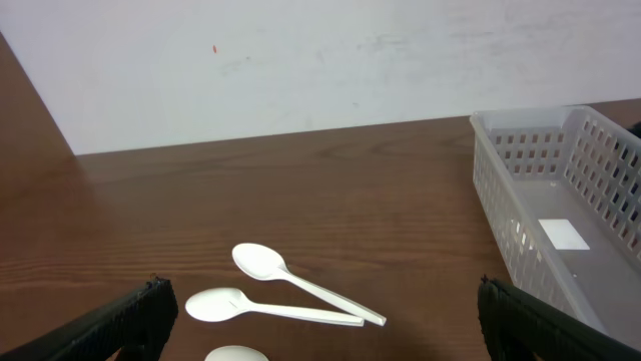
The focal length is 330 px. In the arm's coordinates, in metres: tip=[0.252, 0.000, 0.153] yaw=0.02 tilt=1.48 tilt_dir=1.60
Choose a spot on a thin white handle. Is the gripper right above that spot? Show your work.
Thin white handle: pixel (324, 294)
Going straight down, the gripper lands: below the picture
Gap right in the picture ≈ -0.016 m
Gap up in the picture ≈ 0.135 m
Picture right, in the arm's axes = (cos(yaw), sin(yaw)) = (cos(0.02), sin(0.02)) = (1.000, 0.020)
Picture up, in the arm's axes = (-sin(yaw), cos(yaw)) = (-0.020, 1.000)
Move = gap right × picture right + gap up × picture up = -0.016 × (1.000, 0.020) + 0.135 × (-0.020, 1.000) = (-0.019, 0.135) m
Target = tip + move = (0.252, 0.000) + (-0.019, 0.135) = (0.233, 0.135) m
Length of the move = √((-0.019)² + 0.135²) = 0.136 m
Lined up (within 0.02 m)? 0.136 ≥ 0.02, so no
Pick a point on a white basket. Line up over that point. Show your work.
White basket: pixel (557, 161)
Going straight down, the gripper lands: below the picture
Gap right in the picture ≈ 0.266 m
Gap up in the picture ≈ 0.275 m
Picture right, in the arm's axes = (cos(yaw), sin(yaw)) = (cos(0.02), sin(0.02)) = (1.000, 0.020)
Picture up, in the arm's axes = (-sin(yaw), cos(yaw)) = (-0.020, 1.000)
Move = gap right × picture right + gap up × picture up = 0.266 × (1.000, 0.020) + 0.275 × (-0.020, 1.000) = (0.261, 0.280) m
Target = tip + move = (0.252, 0.000) + (0.261, 0.280) = (0.513, 0.280) m
Length of the move = √(0.261² + 0.280²) = 0.383 m
Already lined up (within 0.02 m)? 0.383 ≥ 0.02, so no
